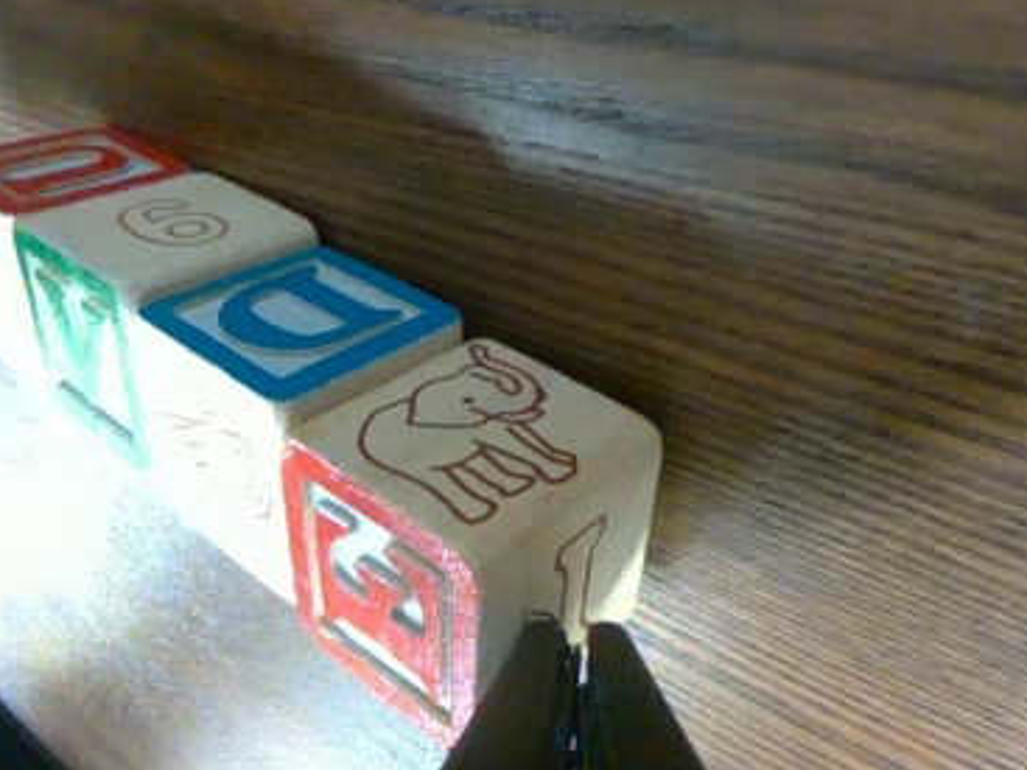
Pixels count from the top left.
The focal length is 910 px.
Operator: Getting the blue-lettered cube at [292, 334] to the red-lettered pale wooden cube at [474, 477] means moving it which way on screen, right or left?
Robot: Right
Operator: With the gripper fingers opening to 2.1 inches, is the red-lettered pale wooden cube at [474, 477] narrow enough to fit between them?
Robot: Yes
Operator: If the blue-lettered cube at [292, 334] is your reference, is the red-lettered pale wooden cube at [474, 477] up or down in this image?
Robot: Down
